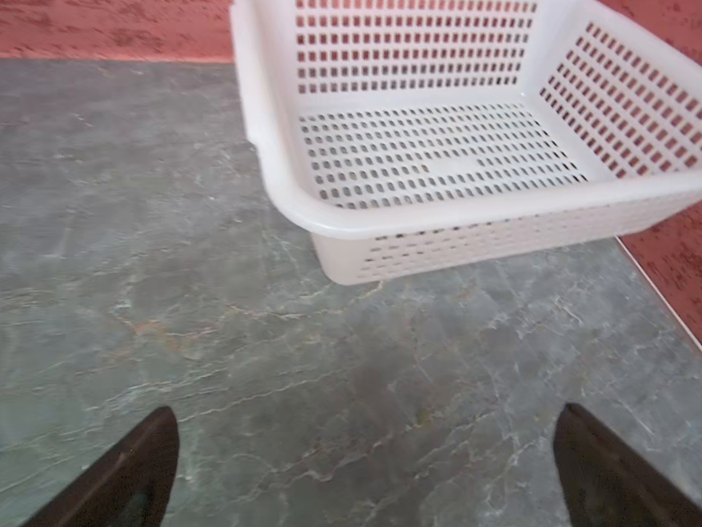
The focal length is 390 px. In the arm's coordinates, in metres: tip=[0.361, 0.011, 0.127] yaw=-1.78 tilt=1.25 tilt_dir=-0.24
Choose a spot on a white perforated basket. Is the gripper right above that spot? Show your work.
White perforated basket: pixel (412, 226)
Where the gripper would land: (331, 519)
Error right in the picture ≈ 0.024 m
Error up in the picture ≈ 0.078 m
Picture right, in the arm's axes = (cos(yaw), sin(yaw)) = (cos(-1.78), sin(-1.78)) = (-0.208, -0.978)
Picture up, in the arm's axes = (-sin(yaw), cos(yaw)) = (0.978, -0.208)
Move = error right * picture right + error up * picture up = 0.024 * (-0.208, -0.978) + 0.078 * (0.978, -0.208) = (0.071, -0.040) m
New position = tip + move = (0.361, 0.011) + (0.071, -0.040) = (0.432, -0.029) m
Distance to move = sqrt(0.071^2 + (-0.040)^2) = 0.081 m
Lined up (within 0.02 m)? 0.081 >= 0.02, so no
